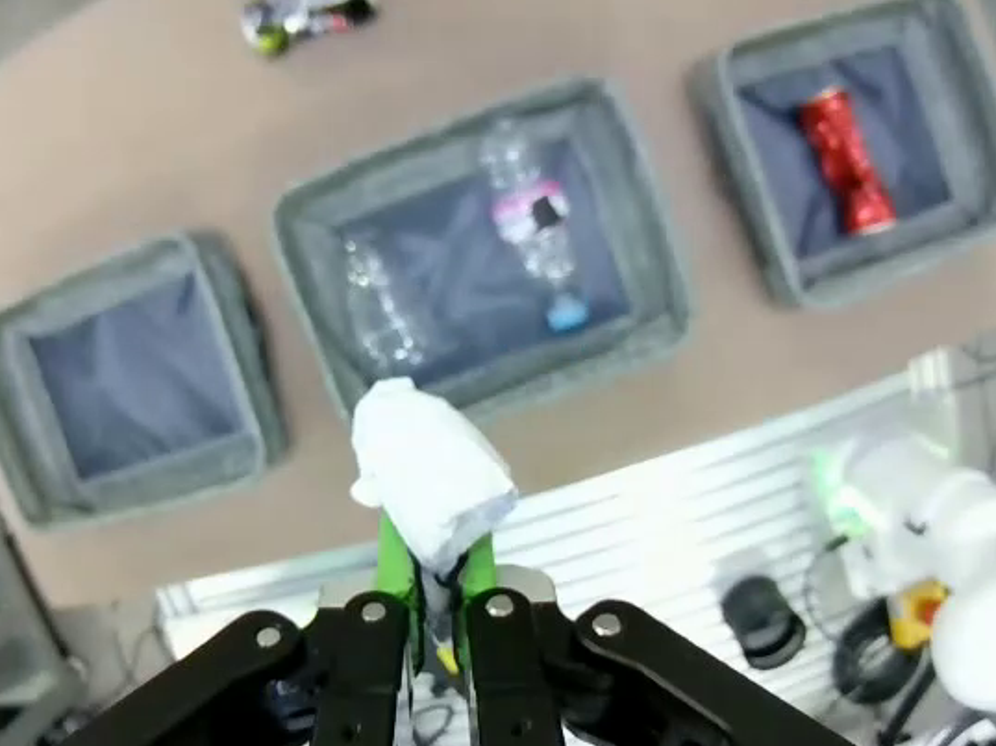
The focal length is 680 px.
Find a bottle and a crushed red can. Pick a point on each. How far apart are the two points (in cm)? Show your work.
Bottle: at (528, 200), depth ≈ 50.1 cm
Crushed red can: at (828, 121), depth ≈ 46.5 cm
Difference in the image plane ≈ 27.2 cm
Depth difference = 50.1 - 46.5 = 3.6 cm
Distance = √(difference in the image plane² + depth difference²) = √(27.2² + 3.6²) = 27.4 cm
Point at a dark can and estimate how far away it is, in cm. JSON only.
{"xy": [339, 0], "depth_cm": 50.6}
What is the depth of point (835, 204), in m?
0.510
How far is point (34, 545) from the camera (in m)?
0.684
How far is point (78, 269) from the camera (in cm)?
52.9
